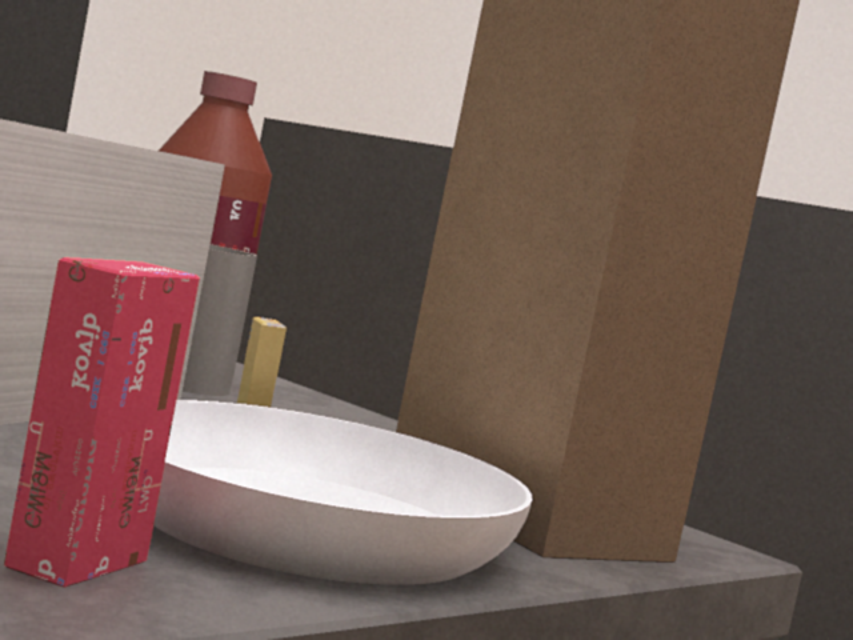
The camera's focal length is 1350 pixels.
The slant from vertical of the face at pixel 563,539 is 0°.
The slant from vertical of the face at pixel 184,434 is 24°.
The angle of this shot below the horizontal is 5°.
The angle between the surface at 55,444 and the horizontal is 90°.
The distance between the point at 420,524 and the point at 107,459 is 9.3 centimetres.
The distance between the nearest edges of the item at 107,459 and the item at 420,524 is 1.3 centimetres.
